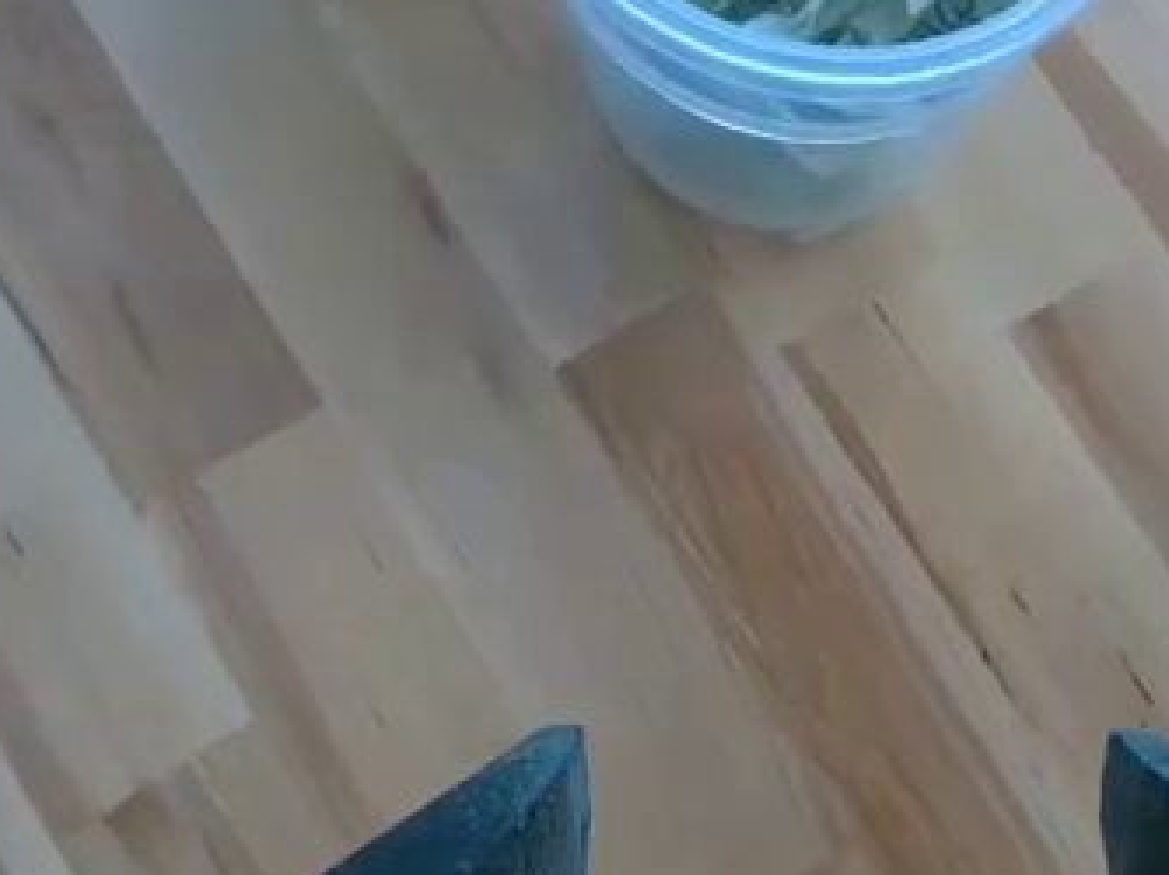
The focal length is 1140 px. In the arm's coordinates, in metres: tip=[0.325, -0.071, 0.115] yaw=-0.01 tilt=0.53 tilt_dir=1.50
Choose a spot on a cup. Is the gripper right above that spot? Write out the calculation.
Cup: at (827, 71)
Going straight down, the gripper lands at: (784, 775)
Offset right in the picture ≈ 0.002 m
Offset up in the picture ≈ 0.106 m
Picture right, in the arm's axes = (cos(yaw), sin(yaw)) = (cos(-0.01), sin(-0.01)) = (1.000, -0.010)
Picture up, in the arm's axes = (-sin(yaw), cos(yaw)) = (0.010, 1.000)
Move = offset right × picture right + offset up × picture up = 0.002 × (1.000, -0.010) + 0.106 × (0.010, 1.000) = (0.003, 0.106) m
Target = tip + move = (0.325, -0.071) + (0.003, 0.106) = (0.328, 0.035) m
Distance to move = √(0.003² + 0.106²) = 0.106 m
Lined up (within 0.02 m)? 0.106 ≥ 0.02, so no
